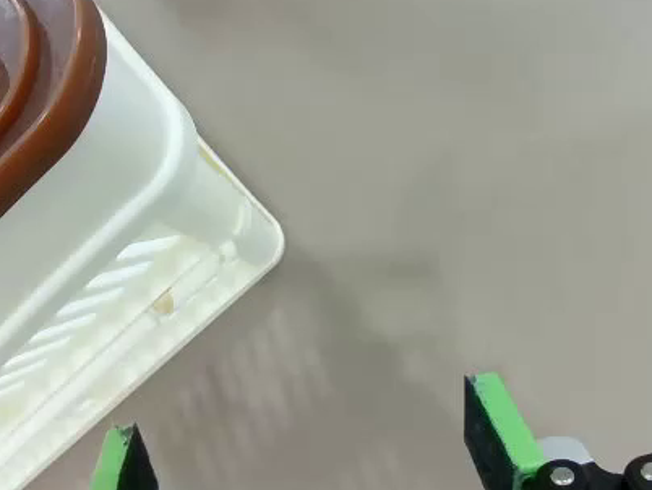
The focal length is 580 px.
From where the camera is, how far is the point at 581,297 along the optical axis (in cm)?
26.7

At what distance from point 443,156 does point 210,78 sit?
0.126 metres

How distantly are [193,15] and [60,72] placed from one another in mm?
224

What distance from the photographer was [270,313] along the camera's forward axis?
0.276m

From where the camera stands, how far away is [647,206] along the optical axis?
0.888 ft

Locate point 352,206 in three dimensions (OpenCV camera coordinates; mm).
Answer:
(13, -18, 280)

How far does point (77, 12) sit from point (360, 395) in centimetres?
21.6

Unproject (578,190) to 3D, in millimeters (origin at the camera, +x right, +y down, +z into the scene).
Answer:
(126, -27, 274)

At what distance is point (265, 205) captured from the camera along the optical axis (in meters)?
0.282

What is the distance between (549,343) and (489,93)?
127mm

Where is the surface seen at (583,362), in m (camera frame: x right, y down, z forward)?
(0.125, 0.057, 0.263)

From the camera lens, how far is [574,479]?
0.095 meters

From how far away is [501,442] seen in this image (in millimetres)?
112

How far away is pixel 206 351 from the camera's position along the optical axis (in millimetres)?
276

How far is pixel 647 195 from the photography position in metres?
0.271

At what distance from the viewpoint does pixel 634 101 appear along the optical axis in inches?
10.96

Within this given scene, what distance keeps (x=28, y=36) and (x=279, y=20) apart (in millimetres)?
215

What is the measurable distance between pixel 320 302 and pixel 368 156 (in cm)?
7.4
